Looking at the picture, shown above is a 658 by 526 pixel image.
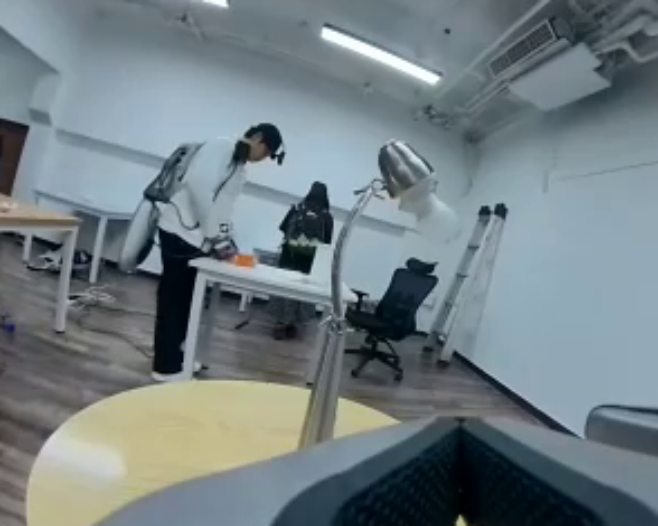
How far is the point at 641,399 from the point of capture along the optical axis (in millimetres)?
1388

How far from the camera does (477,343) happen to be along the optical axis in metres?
3.390

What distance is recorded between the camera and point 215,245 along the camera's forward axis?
2019mm

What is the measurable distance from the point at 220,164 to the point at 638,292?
2.717 m

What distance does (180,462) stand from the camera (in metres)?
0.450

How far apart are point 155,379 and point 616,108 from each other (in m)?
3.907

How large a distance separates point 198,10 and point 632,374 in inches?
226.61

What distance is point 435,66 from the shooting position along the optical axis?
338.6cm

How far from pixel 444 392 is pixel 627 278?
175.4cm

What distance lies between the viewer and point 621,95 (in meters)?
1.906

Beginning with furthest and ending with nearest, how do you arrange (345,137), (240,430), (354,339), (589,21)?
(345,137) → (354,339) → (589,21) → (240,430)

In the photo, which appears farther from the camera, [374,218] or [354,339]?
[374,218]

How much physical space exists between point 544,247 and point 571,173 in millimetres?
738

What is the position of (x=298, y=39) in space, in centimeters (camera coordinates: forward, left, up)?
(391.1, 53.5, 275.2)

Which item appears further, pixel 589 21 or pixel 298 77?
pixel 298 77

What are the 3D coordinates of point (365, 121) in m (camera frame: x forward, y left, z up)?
(4.394, -0.420, 1.899)

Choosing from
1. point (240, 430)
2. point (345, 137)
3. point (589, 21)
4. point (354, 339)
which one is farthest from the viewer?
point (345, 137)

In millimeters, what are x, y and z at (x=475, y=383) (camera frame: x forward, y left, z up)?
(2980, -1357, -1213)

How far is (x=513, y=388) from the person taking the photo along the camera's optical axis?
263.9 centimetres

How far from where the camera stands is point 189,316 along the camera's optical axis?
6.710 ft

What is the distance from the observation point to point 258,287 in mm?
1852

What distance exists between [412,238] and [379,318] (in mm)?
1865

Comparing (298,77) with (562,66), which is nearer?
(562,66)
